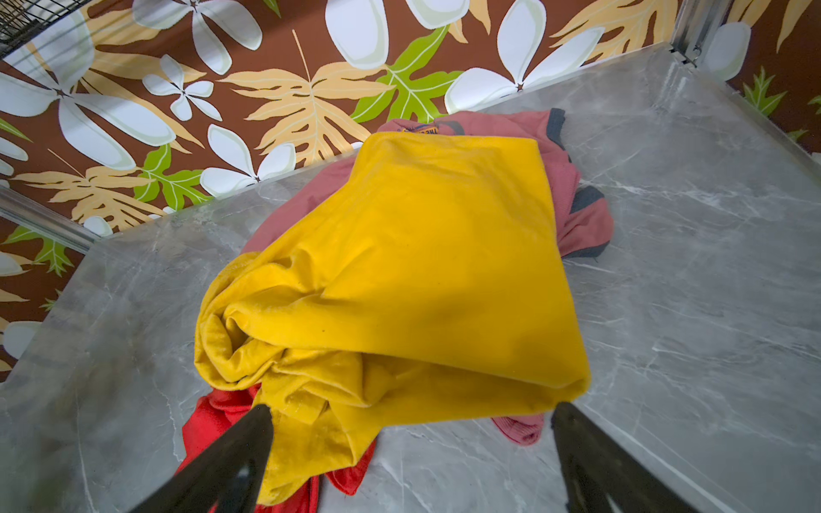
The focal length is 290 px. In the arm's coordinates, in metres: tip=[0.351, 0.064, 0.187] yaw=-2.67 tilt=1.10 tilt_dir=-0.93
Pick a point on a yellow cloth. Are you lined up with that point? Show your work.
Yellow cloth: at (400, 314)
Going straight down, the gripper lands at: (479, 448)
Error right in the picture ≈ -0.021 m
Error up in the picture ≈ 0.059 m
Picture right, in the arm's axes = (cos(yaw), sin(yaw)) = (cos(-2.67), sin(-2.67)) = (-0.891, -0.454)
Picture up, in the arm's axes = (-sin(yaw), cos(yaw)) = (0.454, -0.891)
Move = error right · picture right + error up · picture up = -0.021 · (-0.891, -0.454) + 0.059 · (0.454, -0.891) = (0.045, -0.043) m
Goal = tip + move = (0.351, 0.064) + (0.045, -0.043) = (0.396, 0.021) m
Distance to move = √(0.045² + (-0.043)²) = 0.062 m
Lined up (within 0.02 m)? 0.062 ≥ 0.02, so no
